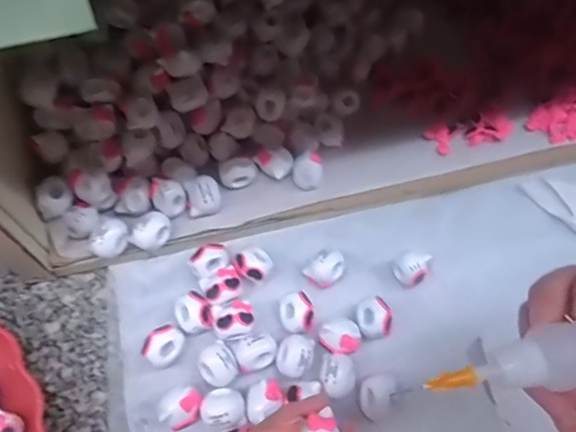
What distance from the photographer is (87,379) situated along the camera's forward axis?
294 mm

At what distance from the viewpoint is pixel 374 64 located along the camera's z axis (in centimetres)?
38.6

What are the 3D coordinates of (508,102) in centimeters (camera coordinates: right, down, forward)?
(17.4, -8.9, 37.8)

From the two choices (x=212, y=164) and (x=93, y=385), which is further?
(x=212, y=164)

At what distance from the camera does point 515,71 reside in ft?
1.267

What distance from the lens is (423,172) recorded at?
13.83 inches

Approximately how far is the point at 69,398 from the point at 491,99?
36.5 cm

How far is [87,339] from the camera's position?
1.001ft

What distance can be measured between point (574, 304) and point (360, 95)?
0.243 metres

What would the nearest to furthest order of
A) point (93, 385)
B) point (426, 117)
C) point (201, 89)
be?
point (93, 385) → point (201, 89) → point (426, 117)

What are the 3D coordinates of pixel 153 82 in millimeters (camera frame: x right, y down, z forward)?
(-88, -87, 314)

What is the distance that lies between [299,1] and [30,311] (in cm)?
29.1

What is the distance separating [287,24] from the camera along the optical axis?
349mm

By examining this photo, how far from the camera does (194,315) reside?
0.957 feet

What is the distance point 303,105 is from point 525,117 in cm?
17.7

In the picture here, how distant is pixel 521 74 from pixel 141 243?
12.57 inches

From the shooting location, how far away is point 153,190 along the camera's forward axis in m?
0.313

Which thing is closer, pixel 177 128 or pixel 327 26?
pixel 177 128

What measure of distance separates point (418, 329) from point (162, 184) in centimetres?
19.1

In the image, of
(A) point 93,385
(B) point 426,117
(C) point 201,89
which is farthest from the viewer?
(B) point 426,117

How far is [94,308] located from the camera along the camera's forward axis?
1.032 feet

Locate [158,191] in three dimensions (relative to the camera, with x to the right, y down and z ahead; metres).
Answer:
(-0.083, -0.016, 0.308)

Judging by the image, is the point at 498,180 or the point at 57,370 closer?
the point at 57,370
